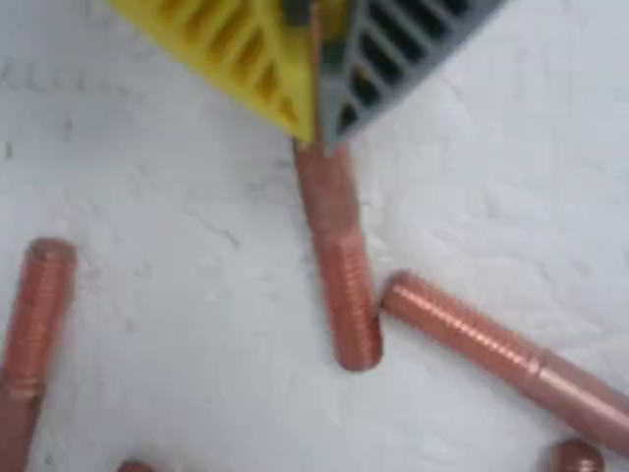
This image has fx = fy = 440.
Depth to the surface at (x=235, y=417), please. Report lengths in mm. 127 millimetres from the camera.
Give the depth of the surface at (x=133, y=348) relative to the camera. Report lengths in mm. Close to 126 millimetres.
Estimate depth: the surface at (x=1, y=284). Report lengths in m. Maybe 0.123 metres.
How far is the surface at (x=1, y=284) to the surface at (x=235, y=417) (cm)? Looks like 7.5 centimetres.
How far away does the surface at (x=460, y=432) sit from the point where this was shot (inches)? Roughly 4.9 inches.
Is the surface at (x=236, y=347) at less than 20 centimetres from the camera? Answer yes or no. yes
